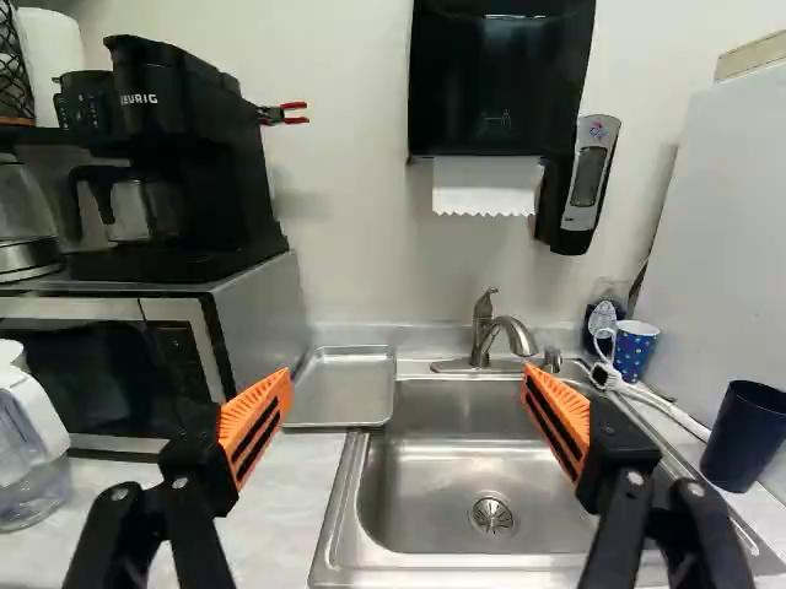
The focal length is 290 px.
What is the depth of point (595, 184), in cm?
65.4
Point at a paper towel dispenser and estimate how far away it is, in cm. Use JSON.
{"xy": [498, 66], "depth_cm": 47.1}
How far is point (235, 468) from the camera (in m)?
0.123
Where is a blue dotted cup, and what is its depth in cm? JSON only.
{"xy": [634, 338], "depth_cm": 69.2}
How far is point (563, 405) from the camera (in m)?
0.137
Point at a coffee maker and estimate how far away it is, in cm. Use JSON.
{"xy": [187, 211], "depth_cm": 52.2}
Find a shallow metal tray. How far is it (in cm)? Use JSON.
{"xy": [345, 383], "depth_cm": 78.4}
